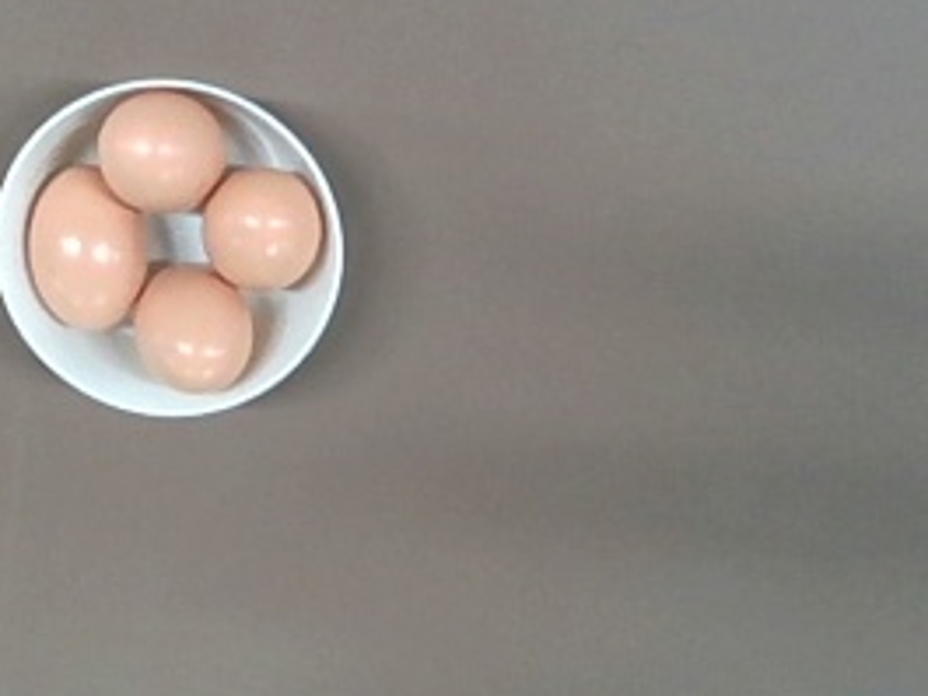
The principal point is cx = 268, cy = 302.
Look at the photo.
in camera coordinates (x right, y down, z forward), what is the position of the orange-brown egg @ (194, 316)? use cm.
[-2.5, 0.5, 46.8]
